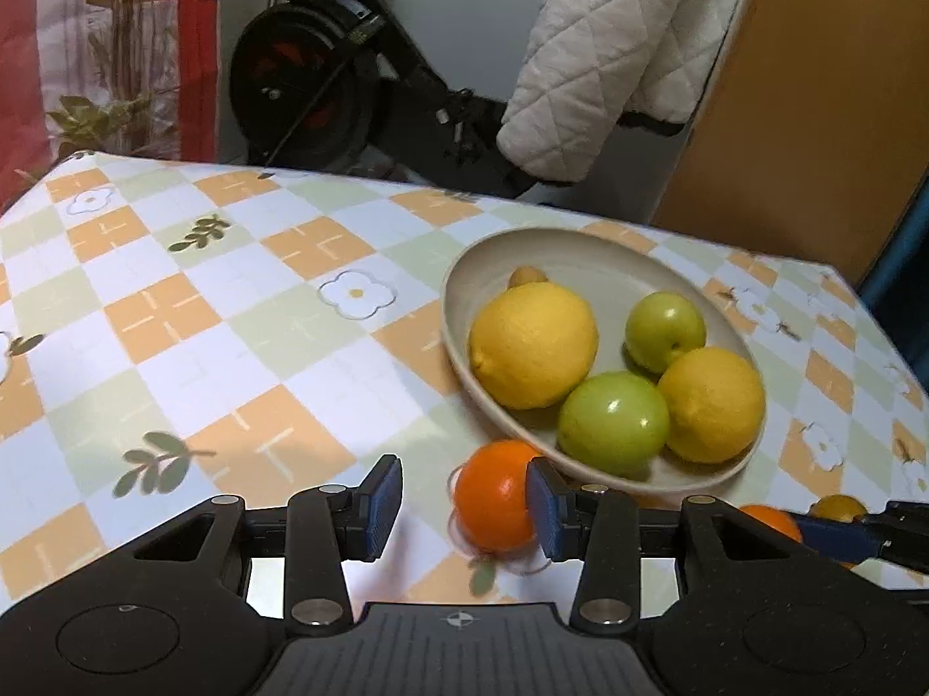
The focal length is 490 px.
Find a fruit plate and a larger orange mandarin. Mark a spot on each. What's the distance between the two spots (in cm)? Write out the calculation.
Fruit plate: at (612, 276), depth ≈ 32.4 cm
Larger orange mandarin: at (492, 513), depth ≈ 16.9 cm
Gap across the image ≈ 14.4 cm
Depth gap = 32.4 - 16.9 = 15.5 cm
Total distance = √(gap across the image² + depth gap²) = √(14.4² + 15.5²) = 21.2 cm
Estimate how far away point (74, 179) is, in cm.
31.1
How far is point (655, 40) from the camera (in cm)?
55.6
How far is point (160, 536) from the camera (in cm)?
7.6
